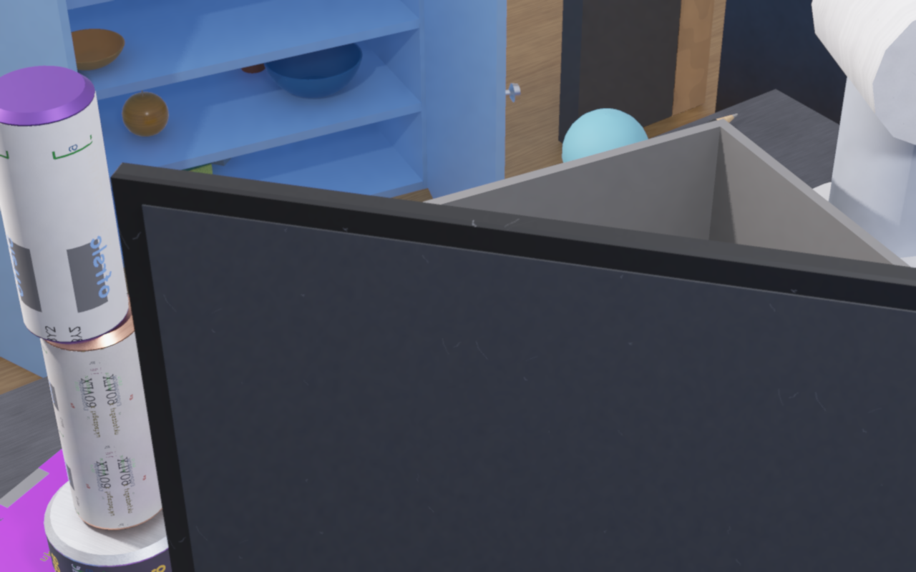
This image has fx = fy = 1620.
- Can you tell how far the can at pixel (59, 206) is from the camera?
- 77 cm
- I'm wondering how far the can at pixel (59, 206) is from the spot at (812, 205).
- 51 cm
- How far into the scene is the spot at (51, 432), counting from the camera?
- 106 cm
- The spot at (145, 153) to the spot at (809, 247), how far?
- 179 cm
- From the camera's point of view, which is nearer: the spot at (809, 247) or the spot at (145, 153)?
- the spot at (809, 247)
